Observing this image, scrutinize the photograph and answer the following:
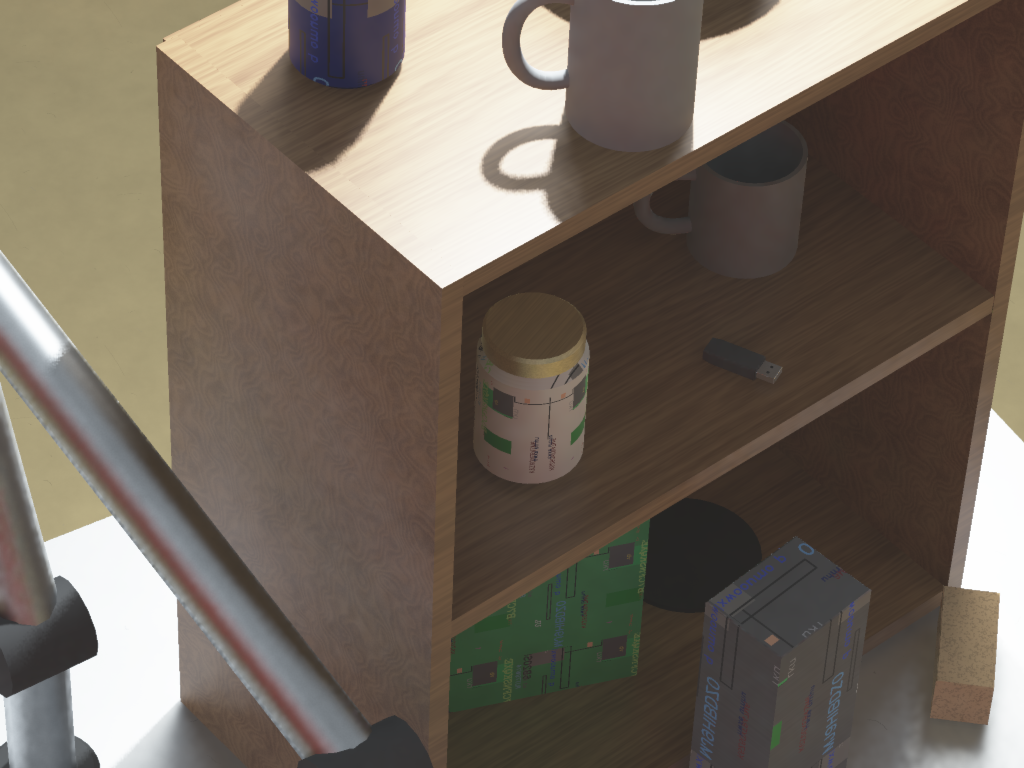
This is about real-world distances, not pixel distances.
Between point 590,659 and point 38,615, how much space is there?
38.3cm

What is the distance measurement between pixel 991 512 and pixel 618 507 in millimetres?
478

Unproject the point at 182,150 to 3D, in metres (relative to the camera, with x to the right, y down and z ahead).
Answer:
(-0.184, -0.130, 2.225)

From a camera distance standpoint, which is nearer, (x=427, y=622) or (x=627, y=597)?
(x=427, y=622)

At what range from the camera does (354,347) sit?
2.168 metres

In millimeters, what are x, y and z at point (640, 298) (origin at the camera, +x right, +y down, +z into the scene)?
(79, -53, 2452)

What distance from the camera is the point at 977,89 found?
7.828 feet

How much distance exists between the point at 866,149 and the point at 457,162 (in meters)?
0.447

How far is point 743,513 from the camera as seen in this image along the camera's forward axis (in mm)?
2694

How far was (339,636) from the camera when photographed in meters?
2.346

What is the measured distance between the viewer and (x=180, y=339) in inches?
91.96

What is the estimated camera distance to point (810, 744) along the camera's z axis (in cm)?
248.7

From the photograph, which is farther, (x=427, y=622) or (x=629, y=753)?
(x=629, y=753)

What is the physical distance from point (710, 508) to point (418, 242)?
65.1 centimetres

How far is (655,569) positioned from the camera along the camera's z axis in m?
2.649

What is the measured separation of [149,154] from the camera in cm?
419.9

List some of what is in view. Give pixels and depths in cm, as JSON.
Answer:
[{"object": "coaster", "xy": [696, 554], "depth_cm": 266.0}, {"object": "jar", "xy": [531, 388], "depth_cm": 227.4}]
